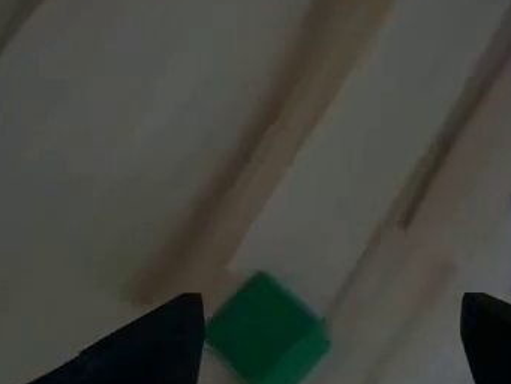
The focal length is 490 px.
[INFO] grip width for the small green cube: 39 mm.
